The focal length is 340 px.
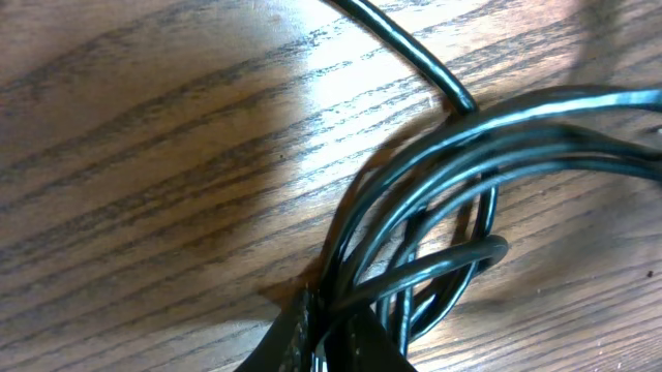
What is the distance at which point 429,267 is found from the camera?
0.09 m

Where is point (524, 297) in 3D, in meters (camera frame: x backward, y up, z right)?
(-0.119, -0.040, 0.069)

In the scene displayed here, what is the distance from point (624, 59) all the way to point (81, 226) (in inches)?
6.13

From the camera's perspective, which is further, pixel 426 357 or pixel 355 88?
pixel 426 357

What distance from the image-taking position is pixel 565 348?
13.3 centimetres

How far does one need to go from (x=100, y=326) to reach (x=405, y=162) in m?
0.09

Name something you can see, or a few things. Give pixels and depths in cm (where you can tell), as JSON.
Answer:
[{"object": "wooden table", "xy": [155, 155], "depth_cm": 7.7}, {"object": "cables", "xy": [352, 253]}]

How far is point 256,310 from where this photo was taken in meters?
0.10

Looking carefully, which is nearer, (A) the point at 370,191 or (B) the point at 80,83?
(B) the point at 80,83

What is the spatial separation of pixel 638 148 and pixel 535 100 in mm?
44

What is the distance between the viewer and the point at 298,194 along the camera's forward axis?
0.289ft

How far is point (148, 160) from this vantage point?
0.253 feet

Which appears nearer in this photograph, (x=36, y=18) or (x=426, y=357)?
(x=36, y=18)

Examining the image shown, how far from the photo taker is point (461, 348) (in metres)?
0.12

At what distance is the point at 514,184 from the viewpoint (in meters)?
0.10

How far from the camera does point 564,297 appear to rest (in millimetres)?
124

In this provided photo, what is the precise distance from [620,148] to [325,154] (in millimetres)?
93

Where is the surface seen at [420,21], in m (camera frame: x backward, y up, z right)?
(-0.083, 0.041, 0.022)
